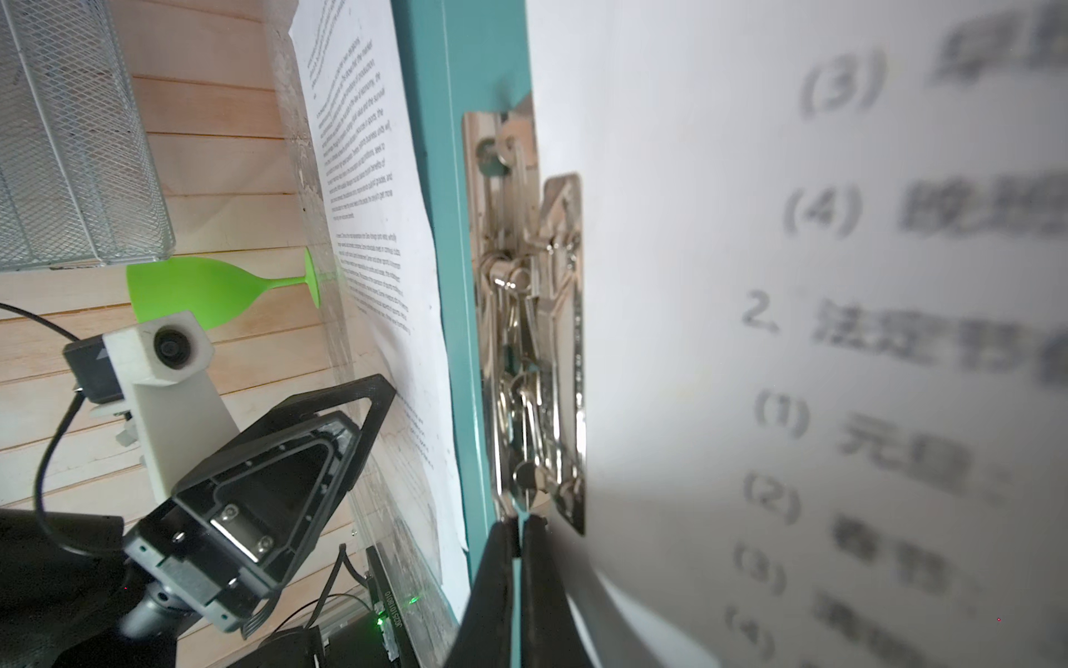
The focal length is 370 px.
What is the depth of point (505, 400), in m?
0.089
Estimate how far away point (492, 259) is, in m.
0.084
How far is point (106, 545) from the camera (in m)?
0.196
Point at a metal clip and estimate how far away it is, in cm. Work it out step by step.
Pixel: (524, 228)
Edge pixels: (518, 107), (545, 491)
Size in pixels = sqrt((545 - 518)^2 + (491 - 107)^2) = 385 px
Real size ≈ 7.6 cm
Distance from the camera = focal length * real size / size in pixels = 370 * 7.6 / 385 = 7.3 cm
